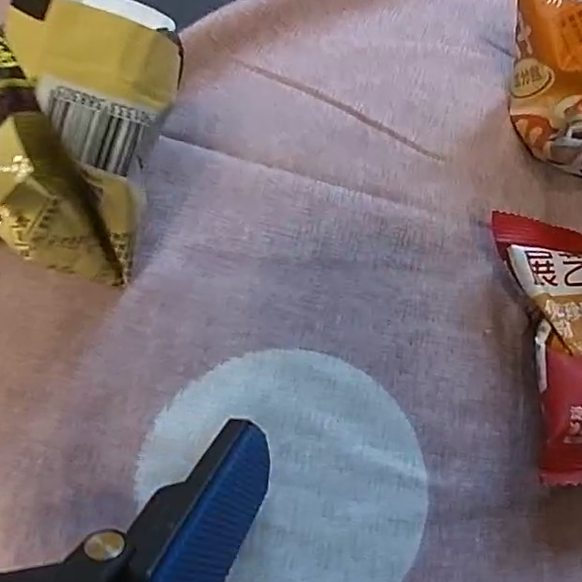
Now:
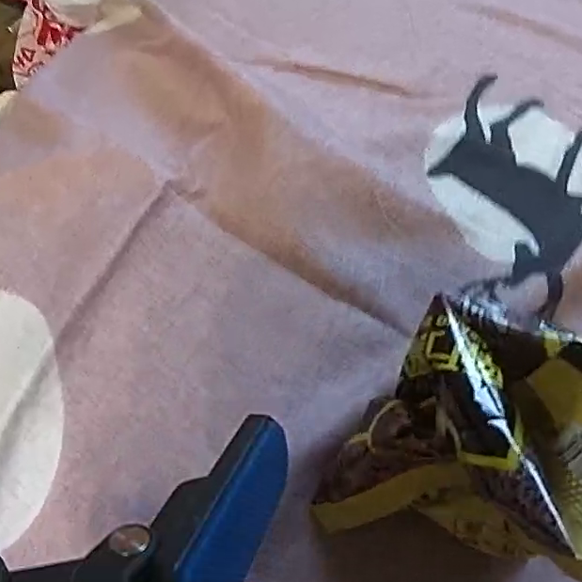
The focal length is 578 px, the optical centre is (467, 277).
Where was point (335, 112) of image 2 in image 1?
out of view
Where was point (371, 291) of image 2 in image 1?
hidden
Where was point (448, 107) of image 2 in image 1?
out of view
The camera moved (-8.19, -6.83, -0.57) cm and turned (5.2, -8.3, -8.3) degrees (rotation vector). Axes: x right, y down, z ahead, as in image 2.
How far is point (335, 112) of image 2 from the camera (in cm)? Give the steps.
In image 1: out of view, so can't triangulate
Depth ≈ 17.7 cm
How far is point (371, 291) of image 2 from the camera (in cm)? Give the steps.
In image 1: hidden, so can't triangulate
Depth ≈ 15.3 cm
